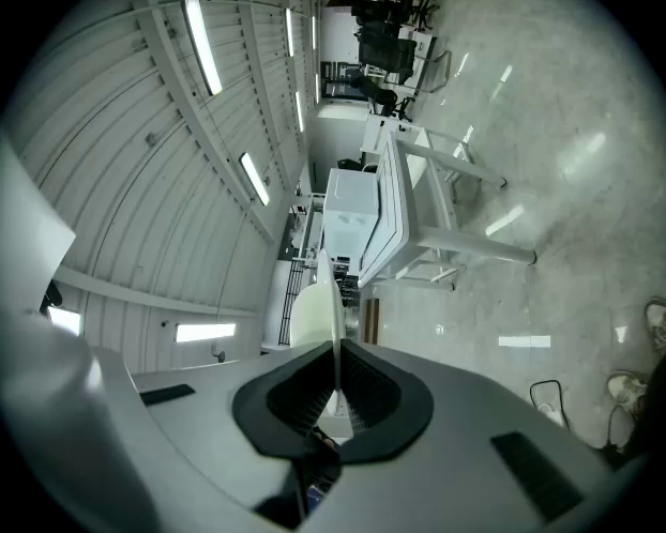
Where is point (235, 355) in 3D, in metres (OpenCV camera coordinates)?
(-2.028, 1.846, 2.839)

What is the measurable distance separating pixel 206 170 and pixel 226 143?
0.632 metres

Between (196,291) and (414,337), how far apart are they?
2.885m

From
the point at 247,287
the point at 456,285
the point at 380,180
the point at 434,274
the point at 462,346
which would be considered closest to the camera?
the point at 380,180

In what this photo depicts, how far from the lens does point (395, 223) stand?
48.4 cm

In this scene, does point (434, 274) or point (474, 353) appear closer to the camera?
point (474, 353)

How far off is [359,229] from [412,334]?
5.161ft

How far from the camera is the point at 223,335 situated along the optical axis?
204.6 cm

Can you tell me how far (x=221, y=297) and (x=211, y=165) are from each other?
2.025 metres

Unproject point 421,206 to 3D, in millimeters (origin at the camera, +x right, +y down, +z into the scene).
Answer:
(410, -282, 666)

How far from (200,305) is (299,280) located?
11.602 ft

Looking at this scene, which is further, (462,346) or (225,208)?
(225,208)

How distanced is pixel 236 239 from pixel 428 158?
10.149 ft

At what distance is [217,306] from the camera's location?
2.384 metres

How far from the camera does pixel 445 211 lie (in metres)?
0.518

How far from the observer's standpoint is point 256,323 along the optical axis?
12.411 ft

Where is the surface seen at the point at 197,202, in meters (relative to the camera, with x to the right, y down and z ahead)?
(-1.806, -0.832, 1.717)

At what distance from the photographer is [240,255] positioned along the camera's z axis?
2.951 metres

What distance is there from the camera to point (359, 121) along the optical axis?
12.035 ft

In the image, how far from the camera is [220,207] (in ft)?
7.166

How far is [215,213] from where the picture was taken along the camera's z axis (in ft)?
6.933

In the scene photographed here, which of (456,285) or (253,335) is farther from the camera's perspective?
(253,335)

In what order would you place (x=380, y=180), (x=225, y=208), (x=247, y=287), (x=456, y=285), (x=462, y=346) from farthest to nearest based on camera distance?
1. (x=247, y=287)
2. (x=225, y=208)
3. (x=456, y=285)
4. (x=462, y=346)
5. (x=380, y=180)
